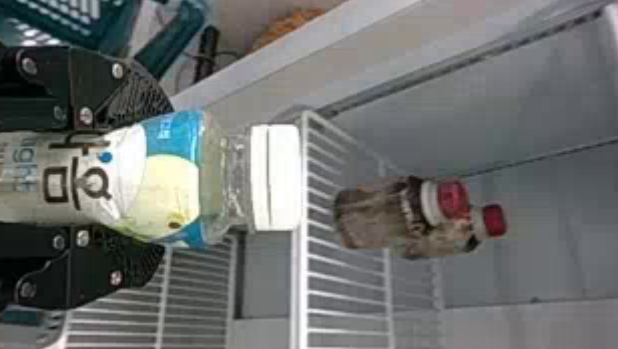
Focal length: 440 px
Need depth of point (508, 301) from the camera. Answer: around 60.4 cm
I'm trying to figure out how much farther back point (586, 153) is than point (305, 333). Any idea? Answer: around 20.0 cm
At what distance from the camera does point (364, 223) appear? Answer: around 43.2 cm
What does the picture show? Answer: A black gripper holds a white-capped bottle near white wire racks, with other bottles lying beyond a divider.
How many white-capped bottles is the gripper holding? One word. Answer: One
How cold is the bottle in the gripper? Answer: I can't tell its temperature from the photo.
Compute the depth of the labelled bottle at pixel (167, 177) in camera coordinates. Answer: around 14.1 cm
